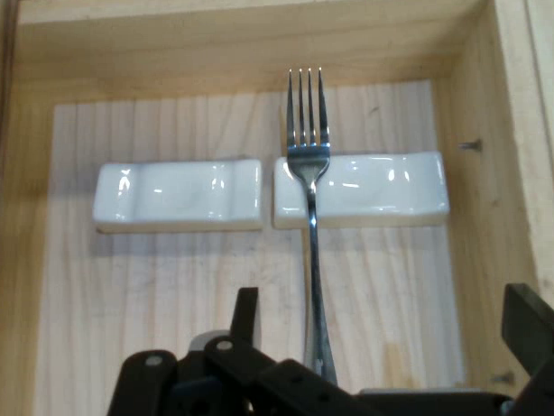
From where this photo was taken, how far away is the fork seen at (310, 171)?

33.1cm.

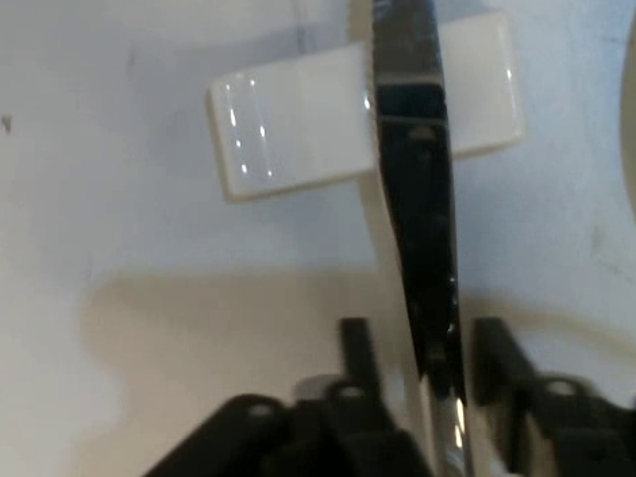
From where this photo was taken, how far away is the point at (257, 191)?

20.3cm.

